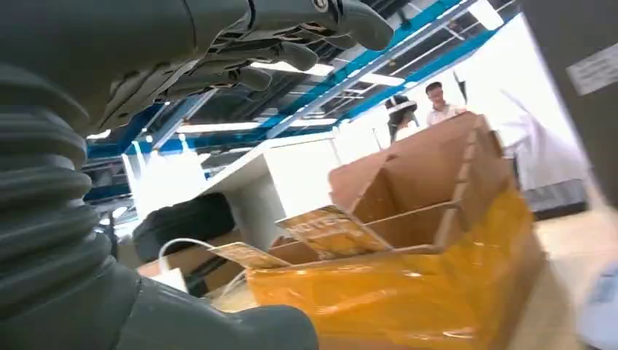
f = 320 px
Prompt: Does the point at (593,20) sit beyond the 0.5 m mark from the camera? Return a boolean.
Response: false

